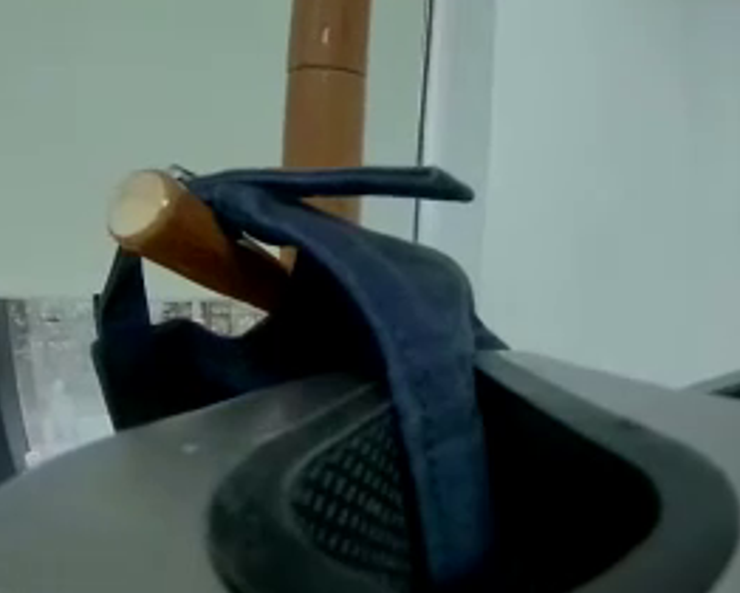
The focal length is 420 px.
Please identify which of point (673, 295) and point (187, 108) is nearest the camera. point (187, 108)
Please identify which of point (600, 15) and point (690, 306) is nearest the camera. point (600, 15)
Please identify which of point (501, 40) and point (619, 365) is nearest the camera. point (501, 40)
Between point (673, 295) and point (690, 306), how far is it? around 0.125 meters
